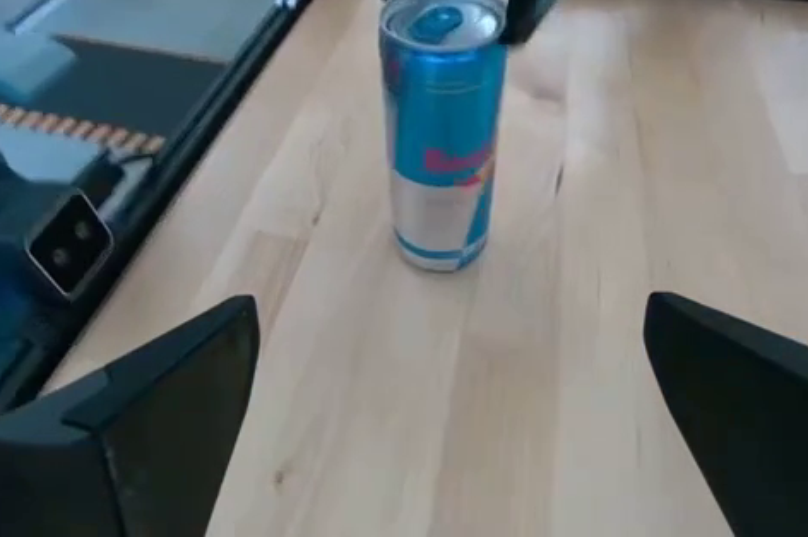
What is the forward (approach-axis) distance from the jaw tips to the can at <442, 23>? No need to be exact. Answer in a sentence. The forward distance from the fingertips along the tool axis to the can is 13 cm.
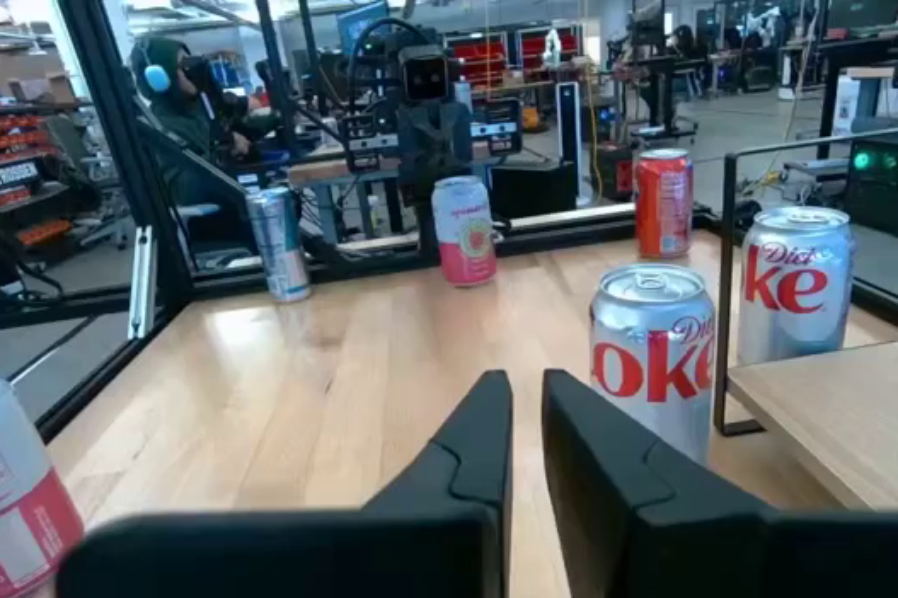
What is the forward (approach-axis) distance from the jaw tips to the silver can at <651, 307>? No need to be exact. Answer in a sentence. The forward distance from the fingertips along the tool axis to the silver can at <651, 307> is 14 cm.
